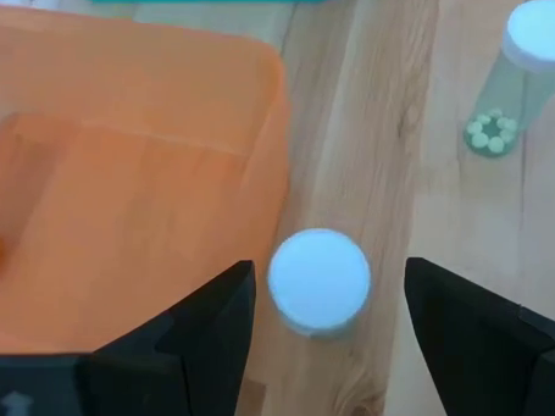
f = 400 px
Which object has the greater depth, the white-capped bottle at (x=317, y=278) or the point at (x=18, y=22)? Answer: That would be the point at (x=18, y=22).
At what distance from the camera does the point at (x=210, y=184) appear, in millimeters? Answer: It's roughly 187 mm from the lens.
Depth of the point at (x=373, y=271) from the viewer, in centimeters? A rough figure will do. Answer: 16 cm from the camera.
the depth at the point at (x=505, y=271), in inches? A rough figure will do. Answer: Its depth is about 6 in.
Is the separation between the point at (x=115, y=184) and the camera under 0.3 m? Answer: yep
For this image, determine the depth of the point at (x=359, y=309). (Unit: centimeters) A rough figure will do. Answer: 10 cm from the camera.
